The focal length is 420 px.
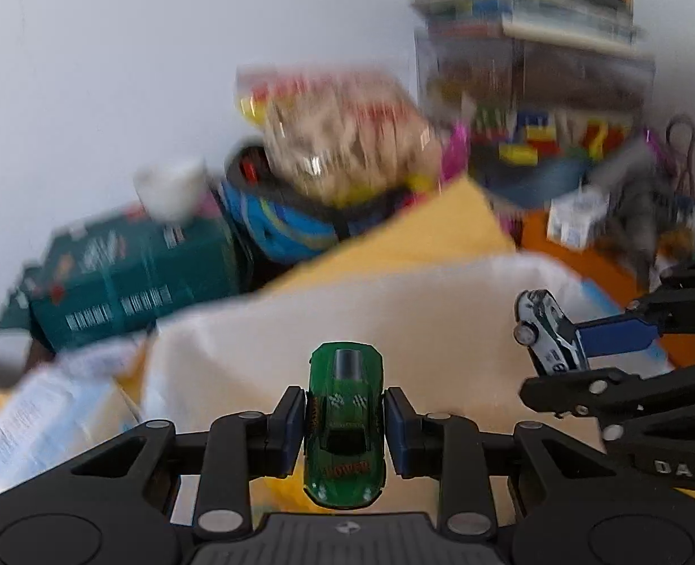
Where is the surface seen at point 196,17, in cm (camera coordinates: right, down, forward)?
(-20.6, -36.7, 46.9)

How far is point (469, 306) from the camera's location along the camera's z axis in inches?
11.30

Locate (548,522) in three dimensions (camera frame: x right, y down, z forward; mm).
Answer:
(33, 39, 55)

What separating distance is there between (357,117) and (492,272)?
0.298 m

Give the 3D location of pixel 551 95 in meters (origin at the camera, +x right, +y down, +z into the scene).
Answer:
(0.276, -0.256, 0.484)

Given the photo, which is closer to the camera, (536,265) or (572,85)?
(536,265)

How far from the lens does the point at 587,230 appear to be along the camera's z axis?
37.5 cm

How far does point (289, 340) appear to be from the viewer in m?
0.258

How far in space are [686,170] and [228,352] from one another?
1.810 ft

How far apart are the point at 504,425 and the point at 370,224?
0.943 feet

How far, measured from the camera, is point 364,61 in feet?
1.972

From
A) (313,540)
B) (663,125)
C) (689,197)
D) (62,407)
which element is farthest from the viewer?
(663,125)

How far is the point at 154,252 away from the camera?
434 millimetres

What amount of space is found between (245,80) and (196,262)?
28.2cm

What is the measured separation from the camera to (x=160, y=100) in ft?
1.680

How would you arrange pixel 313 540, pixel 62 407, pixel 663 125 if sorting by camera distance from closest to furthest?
1. pixel 313 540
2. pixel 62 407
3. pixel 663 125

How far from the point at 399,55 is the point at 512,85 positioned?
0.255 meters

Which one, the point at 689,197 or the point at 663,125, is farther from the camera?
the point at 663,125

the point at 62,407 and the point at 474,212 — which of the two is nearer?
the point at 62,407

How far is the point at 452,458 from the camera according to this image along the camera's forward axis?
81mm

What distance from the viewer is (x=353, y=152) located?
1.567 feet

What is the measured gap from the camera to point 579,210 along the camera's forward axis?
38.7 cm

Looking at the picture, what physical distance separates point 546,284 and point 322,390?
0.205 metres
